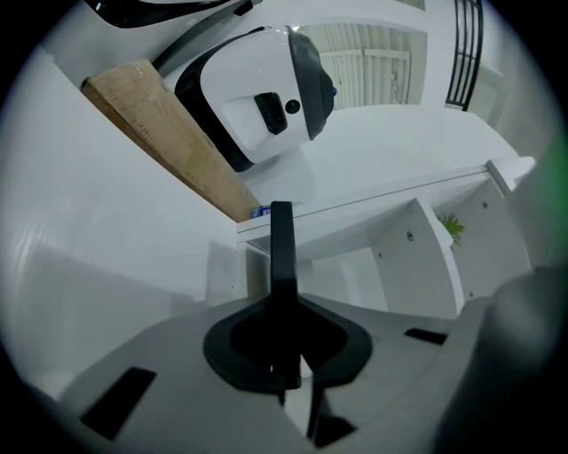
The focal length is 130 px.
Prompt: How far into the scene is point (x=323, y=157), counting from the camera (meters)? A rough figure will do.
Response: 0.65m.

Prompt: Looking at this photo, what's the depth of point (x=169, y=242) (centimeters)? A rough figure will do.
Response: 8cm.

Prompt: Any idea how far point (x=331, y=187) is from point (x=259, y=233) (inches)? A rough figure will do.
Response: 19in.

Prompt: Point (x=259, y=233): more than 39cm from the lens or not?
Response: No.

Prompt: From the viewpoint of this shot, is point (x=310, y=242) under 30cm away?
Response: Yes.

